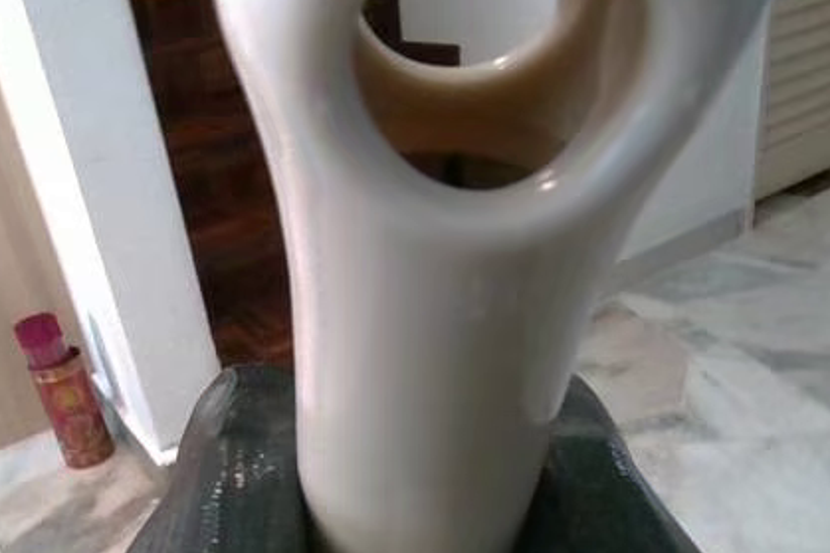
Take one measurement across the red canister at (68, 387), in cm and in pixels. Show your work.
Real span: about 9.6 cm
Edge pixels: (39, 399), (89, 379)
Span in pixels = sqrt((89 - 39)^2 + (399 - 379)^2) = 54 px
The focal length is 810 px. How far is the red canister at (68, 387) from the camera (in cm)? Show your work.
Depth = focal length * real span / span in pixels = 810 * 9.6 / 54 = 144.0 cm
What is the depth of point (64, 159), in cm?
115.7
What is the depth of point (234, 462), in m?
0.070
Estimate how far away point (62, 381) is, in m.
1.459
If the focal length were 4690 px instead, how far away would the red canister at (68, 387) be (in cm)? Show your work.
Depth = focal length * real span / span in pixels = 4690 * 9.6 / 54 = 833.8 cm
